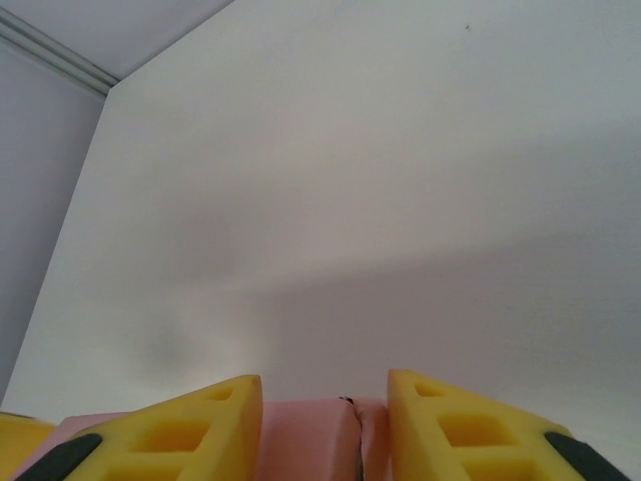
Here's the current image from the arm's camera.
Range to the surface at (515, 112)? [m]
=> The depth is 0.184 meters.
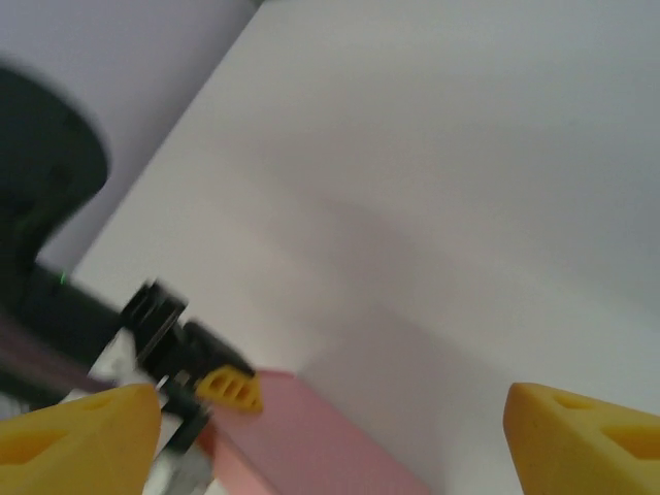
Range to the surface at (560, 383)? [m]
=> The depth is 0.243 meters.
